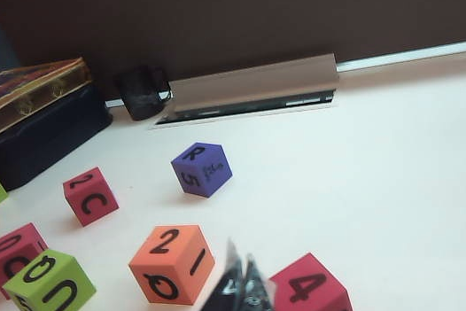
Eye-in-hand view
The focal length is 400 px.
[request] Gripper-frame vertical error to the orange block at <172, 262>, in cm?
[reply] Down 21.8 cm
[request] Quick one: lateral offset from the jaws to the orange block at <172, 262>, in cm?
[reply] Left 9.1 cm
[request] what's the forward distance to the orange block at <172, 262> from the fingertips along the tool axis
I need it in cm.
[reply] 17.2 cm
